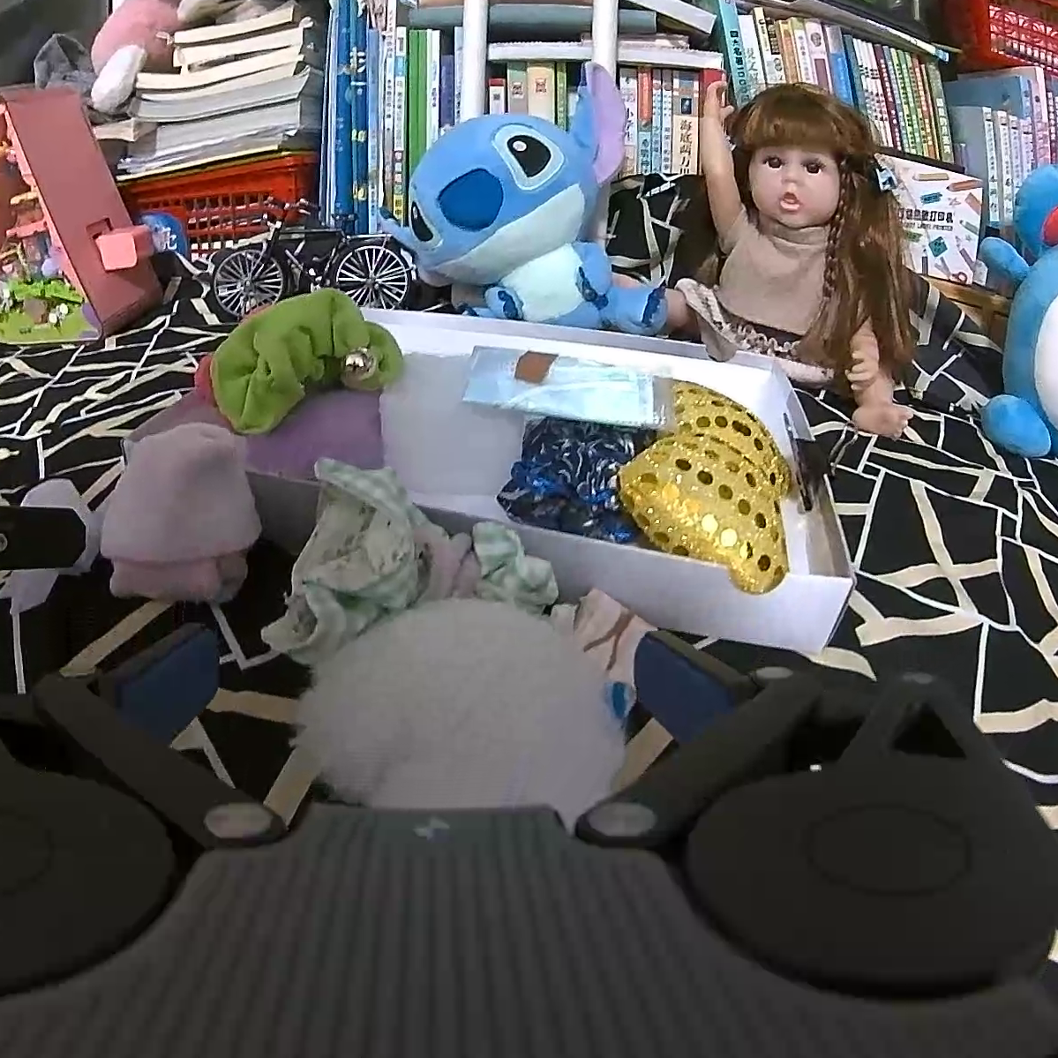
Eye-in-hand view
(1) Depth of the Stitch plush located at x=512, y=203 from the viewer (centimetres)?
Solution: Roughly 41.3 centimetres
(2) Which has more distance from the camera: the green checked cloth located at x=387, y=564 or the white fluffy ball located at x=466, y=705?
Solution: The green checked cloth
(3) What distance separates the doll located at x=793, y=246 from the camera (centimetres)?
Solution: Roughly 38.3 centimetres
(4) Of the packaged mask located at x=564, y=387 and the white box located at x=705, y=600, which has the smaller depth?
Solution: The white box
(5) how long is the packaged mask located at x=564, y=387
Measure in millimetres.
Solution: Roughly 83 millimetres
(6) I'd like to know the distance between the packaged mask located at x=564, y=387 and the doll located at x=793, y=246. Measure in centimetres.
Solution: Roughly 26.4 centimetres
